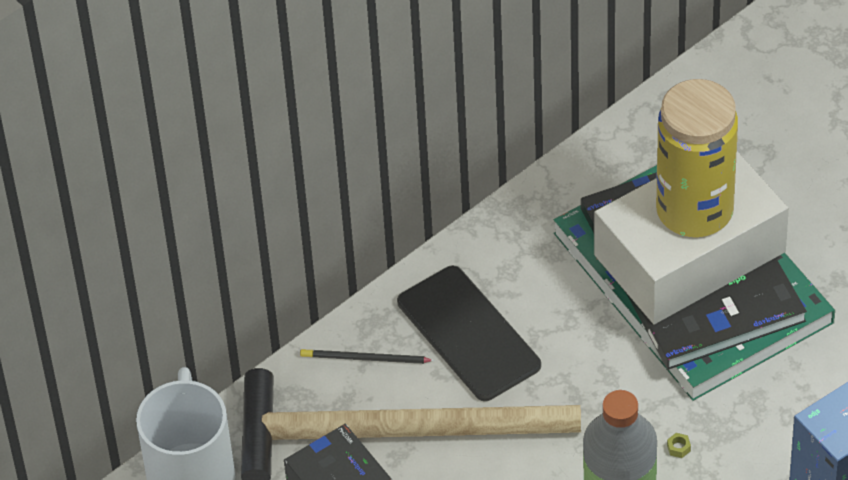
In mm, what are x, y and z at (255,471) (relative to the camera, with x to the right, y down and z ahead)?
(-149, 205, 3192)

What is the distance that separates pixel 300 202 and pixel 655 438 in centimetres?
55.2

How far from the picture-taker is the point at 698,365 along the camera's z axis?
324.4 centimetres

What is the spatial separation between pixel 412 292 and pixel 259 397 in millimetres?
187

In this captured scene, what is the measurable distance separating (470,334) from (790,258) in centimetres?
30.9

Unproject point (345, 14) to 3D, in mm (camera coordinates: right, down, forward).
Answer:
(-73, -209, 3330)

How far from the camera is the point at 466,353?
328.0cm

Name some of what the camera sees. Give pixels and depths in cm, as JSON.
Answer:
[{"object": "pen", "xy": [364, 356], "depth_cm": 328.4}, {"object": "hammer", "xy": [380, 422], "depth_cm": 321.8}]

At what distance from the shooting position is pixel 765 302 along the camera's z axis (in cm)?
326.4

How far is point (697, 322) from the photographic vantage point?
10.675 feet

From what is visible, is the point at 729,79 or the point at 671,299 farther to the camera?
the point at 729,79

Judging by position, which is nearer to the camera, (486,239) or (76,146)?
(76,146)

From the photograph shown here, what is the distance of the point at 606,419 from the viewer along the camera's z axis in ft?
9.956

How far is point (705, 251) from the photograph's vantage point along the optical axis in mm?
3218

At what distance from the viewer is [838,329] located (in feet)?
10.793

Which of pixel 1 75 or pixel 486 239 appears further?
pixel 486 239

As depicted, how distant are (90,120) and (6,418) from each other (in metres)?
0.347

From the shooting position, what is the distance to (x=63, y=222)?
3.215 m
